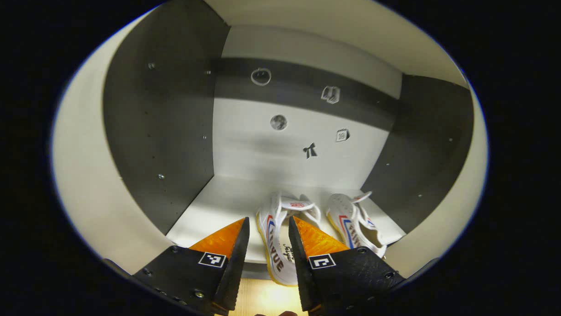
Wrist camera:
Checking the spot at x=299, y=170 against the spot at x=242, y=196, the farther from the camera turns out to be the spot at x=299, y=170.
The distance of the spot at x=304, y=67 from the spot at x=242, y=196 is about 35 cm.
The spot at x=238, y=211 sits 26 cm from the camera.
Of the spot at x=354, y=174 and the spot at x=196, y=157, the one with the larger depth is the spot at x=354, y=174.
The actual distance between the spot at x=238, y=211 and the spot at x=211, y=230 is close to 7 cm.
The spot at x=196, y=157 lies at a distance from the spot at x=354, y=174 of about 43 cm.
